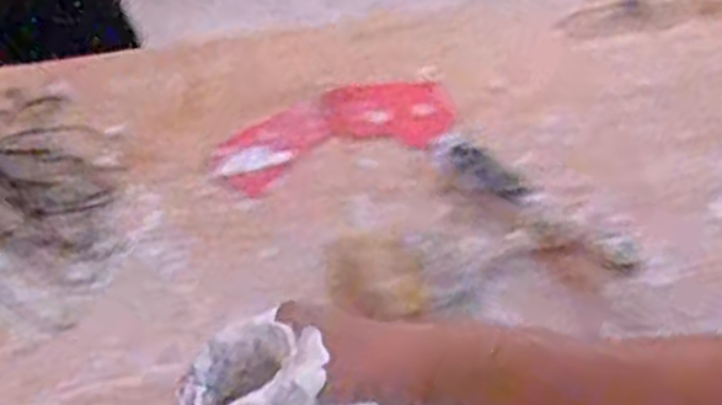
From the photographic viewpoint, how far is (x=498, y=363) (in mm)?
478

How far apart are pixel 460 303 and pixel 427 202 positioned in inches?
3.80

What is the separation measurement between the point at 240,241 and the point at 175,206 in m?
0.06

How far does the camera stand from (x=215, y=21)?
2137 mm

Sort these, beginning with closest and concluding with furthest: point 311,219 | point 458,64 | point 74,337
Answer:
point 74,337
point 311,219
point 458,64

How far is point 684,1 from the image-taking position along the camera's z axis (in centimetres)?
91.9

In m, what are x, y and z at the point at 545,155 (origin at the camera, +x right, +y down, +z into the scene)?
(0.147, -0.037, 0.766)

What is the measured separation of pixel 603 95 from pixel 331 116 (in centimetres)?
23.5

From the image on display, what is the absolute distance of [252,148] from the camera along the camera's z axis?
0.76 m

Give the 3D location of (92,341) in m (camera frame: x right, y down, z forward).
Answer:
(-0.183, 0.095, 0.650)

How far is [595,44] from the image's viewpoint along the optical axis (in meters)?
0.86

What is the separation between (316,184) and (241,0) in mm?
1561

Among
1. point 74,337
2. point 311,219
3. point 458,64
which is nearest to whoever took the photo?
point 74,337

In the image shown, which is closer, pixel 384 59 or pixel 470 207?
pixel 470 207

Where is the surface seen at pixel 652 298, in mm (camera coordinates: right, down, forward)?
(213, 70, 700)

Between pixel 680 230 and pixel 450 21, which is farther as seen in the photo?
pixel 450 21

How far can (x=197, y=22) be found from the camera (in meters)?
2.10

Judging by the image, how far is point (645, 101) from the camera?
82.6 centimetres

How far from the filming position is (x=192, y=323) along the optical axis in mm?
659

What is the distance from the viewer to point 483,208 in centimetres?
72.7

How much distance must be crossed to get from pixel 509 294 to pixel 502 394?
203 mm

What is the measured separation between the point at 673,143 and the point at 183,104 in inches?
16.01

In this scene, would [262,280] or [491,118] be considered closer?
[262,280]
